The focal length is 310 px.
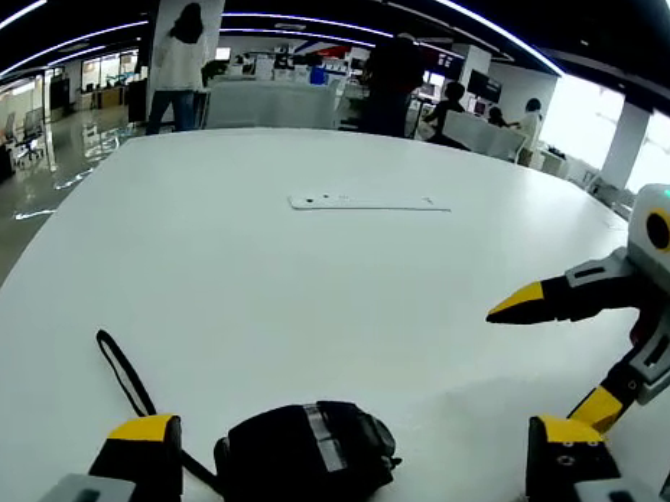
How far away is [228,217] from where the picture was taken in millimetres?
403

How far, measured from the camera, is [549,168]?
4034mm

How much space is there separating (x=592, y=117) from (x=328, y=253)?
6.48 metres

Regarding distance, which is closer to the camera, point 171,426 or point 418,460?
point 171,426

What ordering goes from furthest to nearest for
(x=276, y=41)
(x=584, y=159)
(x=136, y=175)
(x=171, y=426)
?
1. (x=276, y=41)
2. (x=584, y=159)
3. (x=136, y=175)
4. (x=171, y=426)

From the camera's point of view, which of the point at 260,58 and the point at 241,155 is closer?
the point at 241,155

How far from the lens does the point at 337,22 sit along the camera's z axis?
4938 mm

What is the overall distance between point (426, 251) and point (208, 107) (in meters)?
0.91

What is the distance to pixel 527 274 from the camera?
39.5cm

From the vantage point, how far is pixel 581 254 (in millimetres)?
518

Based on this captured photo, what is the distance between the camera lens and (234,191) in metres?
0.48

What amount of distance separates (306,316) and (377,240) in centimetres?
17.4

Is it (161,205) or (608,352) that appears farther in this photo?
(161,205)

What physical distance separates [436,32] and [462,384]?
7.25 metres

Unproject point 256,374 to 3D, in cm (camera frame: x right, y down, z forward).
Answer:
(-6.1, 9.1, 21.3)

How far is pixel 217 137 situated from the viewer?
2.553 ft

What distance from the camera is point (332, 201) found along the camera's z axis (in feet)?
1.59

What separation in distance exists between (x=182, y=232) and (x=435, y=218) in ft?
1.29

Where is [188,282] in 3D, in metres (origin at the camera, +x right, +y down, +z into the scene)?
(-0.150, 0.028, 0.287)

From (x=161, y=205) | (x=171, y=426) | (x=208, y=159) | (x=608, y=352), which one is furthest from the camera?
(x=208, y=159)

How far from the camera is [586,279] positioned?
0.16m

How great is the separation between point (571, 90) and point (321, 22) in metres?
5.23

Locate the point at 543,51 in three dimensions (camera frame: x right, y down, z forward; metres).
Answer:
(4.026, -4.318, 4.176)
